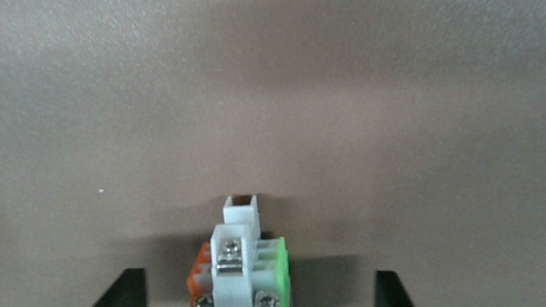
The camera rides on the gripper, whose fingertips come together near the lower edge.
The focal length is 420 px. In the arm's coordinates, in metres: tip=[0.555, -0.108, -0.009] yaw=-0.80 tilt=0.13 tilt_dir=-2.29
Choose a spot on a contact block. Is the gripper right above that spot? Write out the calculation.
Contact block: pixel (240, 302)
Where the gripper would land: (260, 297)
Gap right in the picture ~ -0.003 m
Gap up in the picture ~ 0.023 m
Picture right, in the arm's axes = (cos(yaw), sin(yaw)) = (cos(-0.80), sin(-0.80)) = (0.697, -0.717)
Picture up, in the arm's axes = (-sin(yaw), cos(yaw)) = (0.717, 0.697)
Move = gap right * picture right + gap up * picture up = -0.003 * (0.697, -0.717) + 0.023 * (0.717, 0.697) = (0.014, 0.018) m
Target = tip + move = (0.555, -0.108) + (0.014, 0.018) = (0.569, -0.090) m
Distance to move = sqrt(0.014**2 + 0.018**2) = 0.023 m
Lined up (within 0.02 m)? 0.023 >= 0.02, so no
